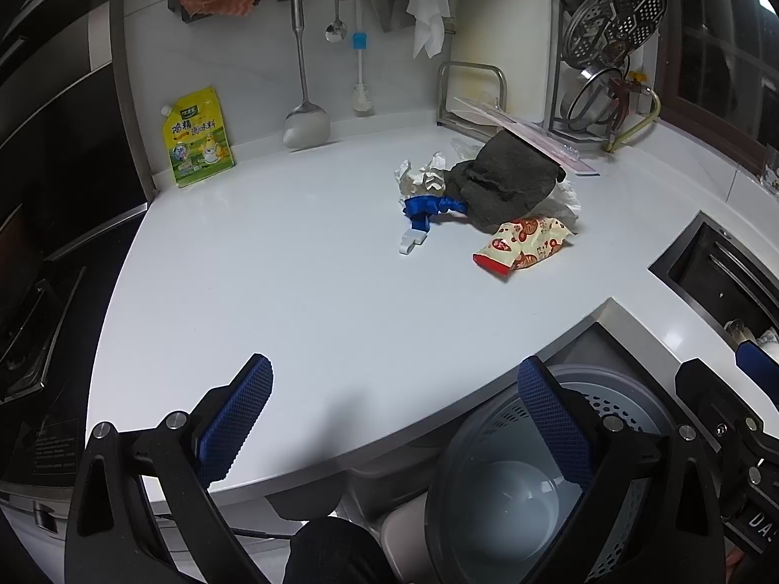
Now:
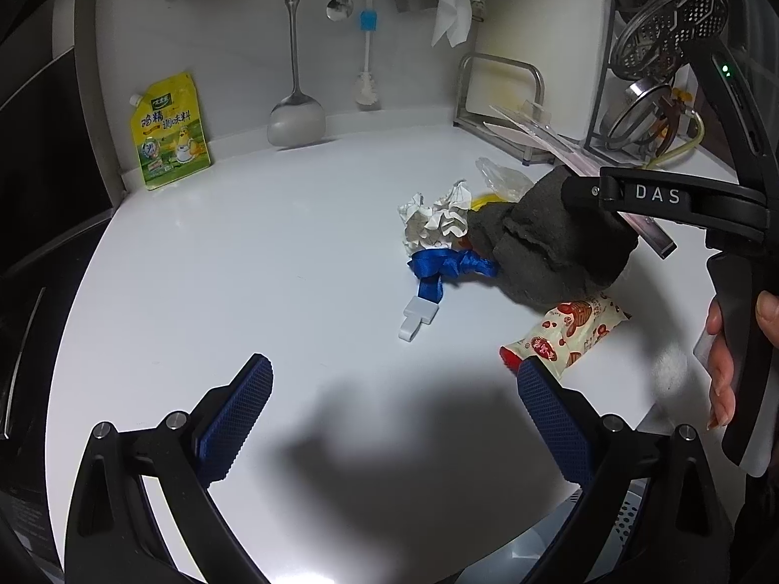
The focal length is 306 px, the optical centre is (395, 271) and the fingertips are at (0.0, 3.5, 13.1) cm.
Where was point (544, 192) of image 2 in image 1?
[492, 147]
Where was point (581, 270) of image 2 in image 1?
[522, 194]
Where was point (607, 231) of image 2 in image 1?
[536, 165]
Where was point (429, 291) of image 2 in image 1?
[419, 225]
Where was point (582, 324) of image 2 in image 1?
[532, 233]
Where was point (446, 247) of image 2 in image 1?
[429, 195]
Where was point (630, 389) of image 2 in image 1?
[585, 289]
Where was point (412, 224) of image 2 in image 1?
[404, 184]
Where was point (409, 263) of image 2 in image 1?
[403, 210]
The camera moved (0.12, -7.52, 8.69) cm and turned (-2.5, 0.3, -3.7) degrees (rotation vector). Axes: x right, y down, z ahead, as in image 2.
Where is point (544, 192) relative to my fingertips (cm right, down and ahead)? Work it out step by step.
Same point in image 1: (492, 147)
Lens distortion: too large to triangulate
Estimated depth ≈ 18.7 cm
Right of the camera ≈ 10.2 cm
Down from the camera ≈ -5.4 cm
From the fingertips = (right, down, depth) − fingertips = (10.2, -5.4, 18.7) − (0.0, 3.5, 13.1) = (10.2, -8.9, 5.6) cm
Between the fingers? no
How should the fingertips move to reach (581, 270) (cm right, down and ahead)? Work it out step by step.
Same point in image 1: (522, 194)
Lens distortion: too large to triangulate
Estimated depth ≈ 17.3 cm
Right of the camera ≈ 12.1 cm
Down from the camera ≈ -0.1 cm
From the fingertips = (right, down, depth) − fingertips = (12.1, -0.1, 17.3) − (0.0, 3.5, 13.1) = (12.1, -3.6, 4.2) cm
Between the fingers? no
